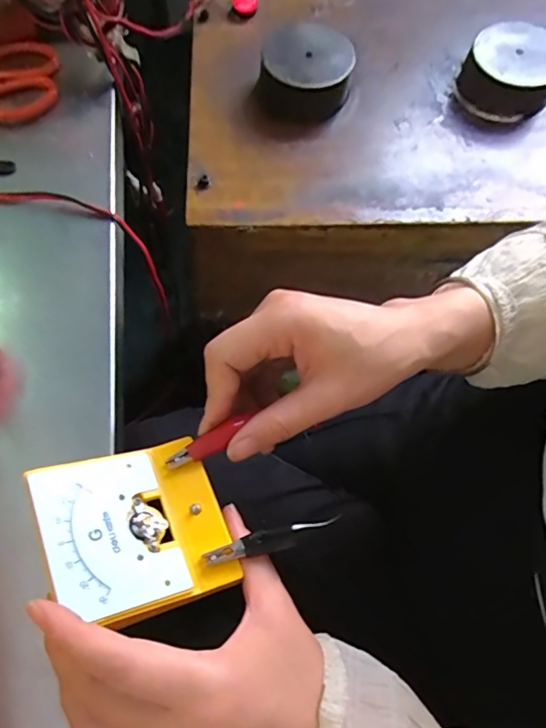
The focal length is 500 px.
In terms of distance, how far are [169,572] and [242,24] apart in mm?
657

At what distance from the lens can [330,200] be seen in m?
0.538

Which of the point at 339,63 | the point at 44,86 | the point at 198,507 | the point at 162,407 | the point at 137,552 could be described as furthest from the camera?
the point at 162,407

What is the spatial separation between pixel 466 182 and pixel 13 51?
424 millimetres

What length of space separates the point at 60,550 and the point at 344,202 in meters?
0.437

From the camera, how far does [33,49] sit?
0.419 m

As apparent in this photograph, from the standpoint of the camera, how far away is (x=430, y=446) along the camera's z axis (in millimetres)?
471

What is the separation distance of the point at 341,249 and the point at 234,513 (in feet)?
1.209

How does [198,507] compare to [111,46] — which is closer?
[198,507]

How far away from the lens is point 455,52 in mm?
653

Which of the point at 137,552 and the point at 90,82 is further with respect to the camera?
the point at 90,82

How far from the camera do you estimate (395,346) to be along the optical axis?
0.273m

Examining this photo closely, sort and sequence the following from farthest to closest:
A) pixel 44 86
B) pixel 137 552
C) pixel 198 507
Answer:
pixel 44 86 > pixel 198 507 > pixel 137 552

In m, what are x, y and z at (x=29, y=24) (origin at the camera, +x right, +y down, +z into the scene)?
(-0.198, -0.263, 0.426)

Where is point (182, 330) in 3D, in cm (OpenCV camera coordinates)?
(-12.0, -3.5, 64.6)

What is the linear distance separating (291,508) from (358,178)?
33.6 centimetres

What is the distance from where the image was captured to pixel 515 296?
327 millimetres

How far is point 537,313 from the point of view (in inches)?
12.90

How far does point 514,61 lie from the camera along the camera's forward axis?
0.589m

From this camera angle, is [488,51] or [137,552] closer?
[137,552]

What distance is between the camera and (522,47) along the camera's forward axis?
0.598m

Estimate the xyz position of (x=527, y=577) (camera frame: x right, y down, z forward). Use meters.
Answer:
(0.203, 0.177, 0.412)

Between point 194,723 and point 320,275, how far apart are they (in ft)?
1.601
